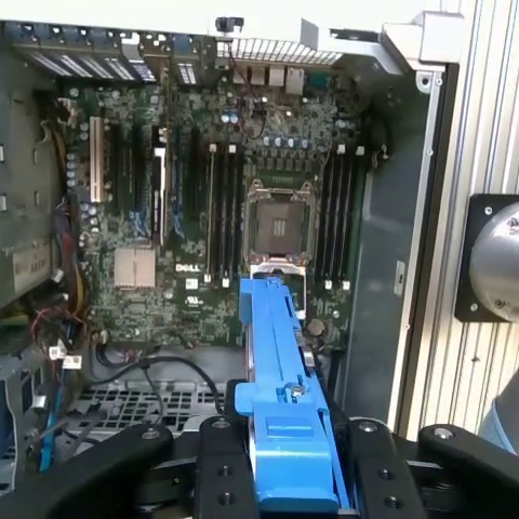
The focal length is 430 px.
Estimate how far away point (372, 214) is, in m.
0.461
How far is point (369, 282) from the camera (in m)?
0.463
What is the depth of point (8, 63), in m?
0.333
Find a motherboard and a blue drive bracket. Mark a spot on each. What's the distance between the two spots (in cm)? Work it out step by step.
Motherboard: pixel (203, 188), depth ≈ 46.7 cm
Blue drive bracket: pixel (295, 460), depth ≈ 9.7 cm
Gap in the image plane ≈ 13.8 cm
Depth gap = 46.7 - 9.7 = 37.0 cm
Total distance = sqrt(gap in the image plane^2 + depth gap^2) = sqrt(13.8^2 + 37.0^2) = 39.5 cm
